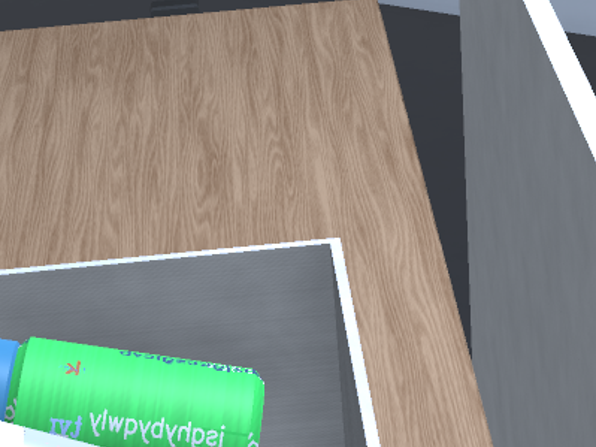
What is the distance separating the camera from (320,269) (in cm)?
113.0

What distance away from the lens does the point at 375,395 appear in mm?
1397

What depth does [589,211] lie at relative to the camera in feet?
4.61

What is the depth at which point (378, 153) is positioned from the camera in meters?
1.77

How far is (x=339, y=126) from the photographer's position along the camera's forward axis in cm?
182.8

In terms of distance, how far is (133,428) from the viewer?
104.5 centimetres

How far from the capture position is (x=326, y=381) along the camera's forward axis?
116.2cm
